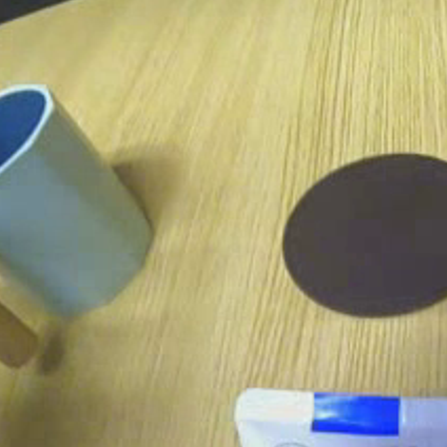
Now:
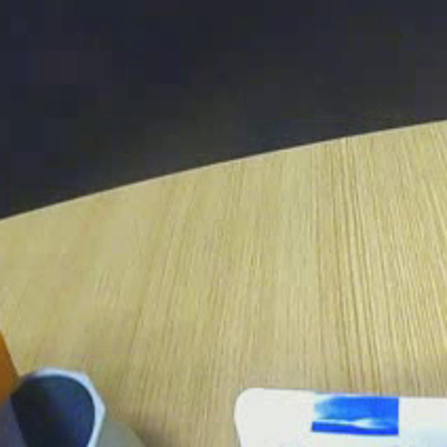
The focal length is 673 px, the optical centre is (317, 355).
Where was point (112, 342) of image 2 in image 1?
[109, 97]
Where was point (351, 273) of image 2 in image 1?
[344, 36]
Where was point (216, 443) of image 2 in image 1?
[186, 184]
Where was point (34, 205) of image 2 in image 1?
out of view
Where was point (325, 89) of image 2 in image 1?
out of view
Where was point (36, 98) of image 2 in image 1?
out of view
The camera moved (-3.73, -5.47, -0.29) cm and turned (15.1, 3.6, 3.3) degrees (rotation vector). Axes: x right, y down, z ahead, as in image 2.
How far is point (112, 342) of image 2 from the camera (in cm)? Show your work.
Same point in image 1: (109, 97)
Lens distortion: too large to triangulate
Estimated depth ~ 40.5 cm
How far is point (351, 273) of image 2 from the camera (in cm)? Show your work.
Same point in image 1: (344, 36)
Lens distortion: too large to triangulate
Estimated depth ~ 39.5 cm
